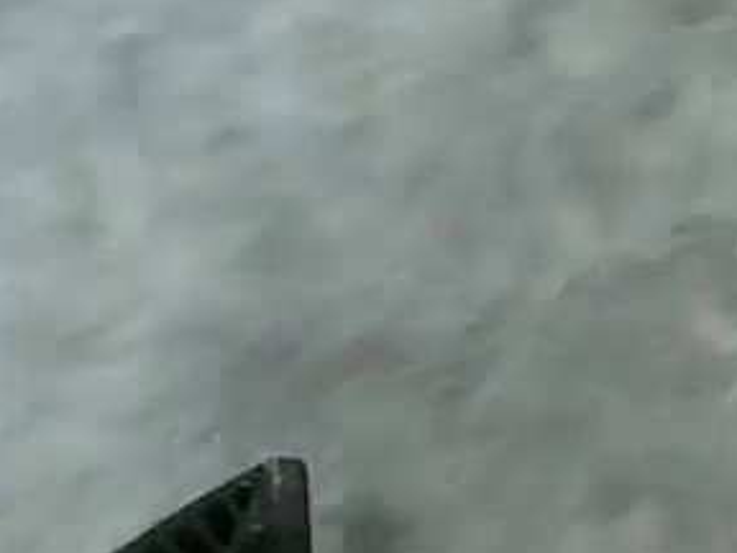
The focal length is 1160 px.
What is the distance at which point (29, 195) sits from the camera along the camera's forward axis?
14.6 cm

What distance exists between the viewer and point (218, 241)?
5.91 inches

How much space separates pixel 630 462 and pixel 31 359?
8.1 centimetres

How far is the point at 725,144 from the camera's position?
165 millimetres

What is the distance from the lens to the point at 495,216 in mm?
158

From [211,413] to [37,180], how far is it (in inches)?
1.44

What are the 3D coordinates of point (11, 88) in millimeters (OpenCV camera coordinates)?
(-45, -24, 146)

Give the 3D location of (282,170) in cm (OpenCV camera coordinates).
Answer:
(-1.1, -1.4, 15.2)

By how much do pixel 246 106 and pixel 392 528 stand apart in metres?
0.059

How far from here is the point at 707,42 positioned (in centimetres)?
16.5

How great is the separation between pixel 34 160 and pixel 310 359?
4.3 cm

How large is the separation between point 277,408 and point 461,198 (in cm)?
3.7

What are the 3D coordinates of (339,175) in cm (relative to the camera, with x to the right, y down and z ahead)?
(-0.4, -1.3, 15.4)

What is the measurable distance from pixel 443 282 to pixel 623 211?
2.7cm

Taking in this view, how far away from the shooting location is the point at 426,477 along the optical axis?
0.154 m

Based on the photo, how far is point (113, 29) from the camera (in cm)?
14.9

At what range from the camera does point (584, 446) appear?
0.159 metres

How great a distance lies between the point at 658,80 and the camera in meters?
0.163
